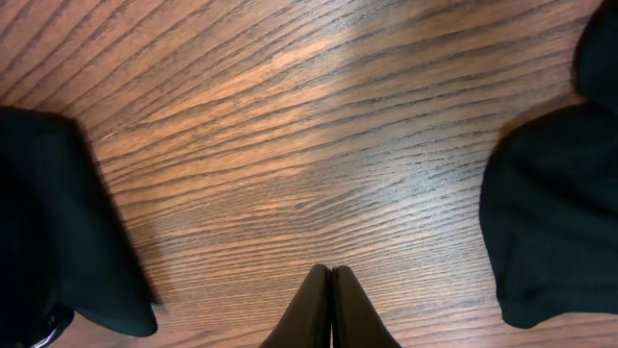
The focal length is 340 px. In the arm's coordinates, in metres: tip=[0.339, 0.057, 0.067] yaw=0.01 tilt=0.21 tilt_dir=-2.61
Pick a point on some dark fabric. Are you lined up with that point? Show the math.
Dark fabric: at (572, 213)
Spot straight below the gripper: (359, 153)
Gap right in the image ≈ 0.092 m
Gap up in the image ≈ -0.013 m
Image right, in the arm's axes = (cos(yaw), sin(yaw)) = (cos(0.01), sin(0.01)) = (1.000, 0.010)
Image up, in the arm's axes = (-sin(yaw), cos(yaw)) = (-0.010, 1.000)
Move = gap right × image right + gap up × image up = 0.092 × (1.000, 0.010) + (-0.013) × (-0.010, 1.000) = (0.092, -0.012) m
Goal = tip + move = (0.339, 0.057) + (0.092, -0.012) = (0.431, 0.045) m
Length of the move = √(0.092² + (-0.012)²) = 0.093 m
Lined up (within 0.02 m)? 0.093 ≥ 0.02, so no
